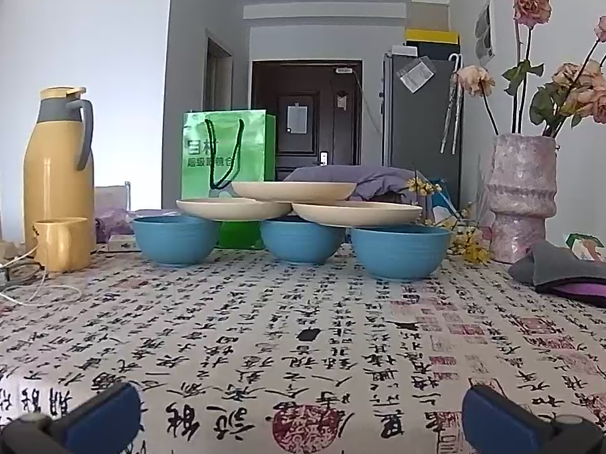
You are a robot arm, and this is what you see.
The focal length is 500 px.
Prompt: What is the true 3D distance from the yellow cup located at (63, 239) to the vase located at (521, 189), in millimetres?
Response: 752 millimetres

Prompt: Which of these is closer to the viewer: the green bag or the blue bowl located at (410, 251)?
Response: the blue bowl

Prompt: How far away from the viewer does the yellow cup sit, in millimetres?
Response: 654 millimetres

